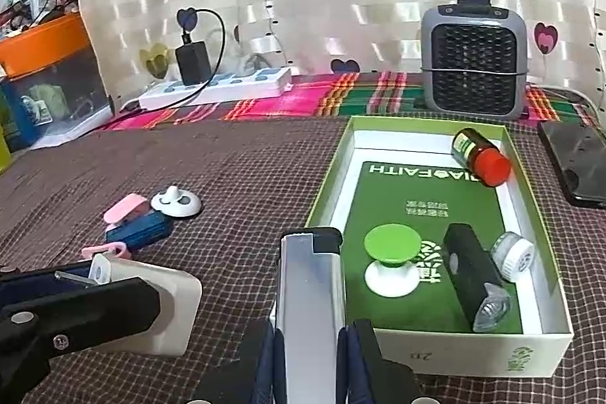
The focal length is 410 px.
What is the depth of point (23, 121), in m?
0.611
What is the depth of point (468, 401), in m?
0.172
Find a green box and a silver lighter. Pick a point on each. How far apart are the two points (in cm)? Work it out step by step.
Green box: pixel (539, 355), depth ≈ 16.0 cm
Silver lighter: pixel (311, 314), depth ≈ 11.6 cm
Offset in the image plane ≈ 11.3 cm
Depth offset = 16.0 - 11.6 = 4.4 cm
Distance = sqrt(offset in the image plane^2 + depth offset^2) = sqrt(11.3^2 + 4.4^2) = 12.1 cm
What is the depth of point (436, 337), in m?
0.167
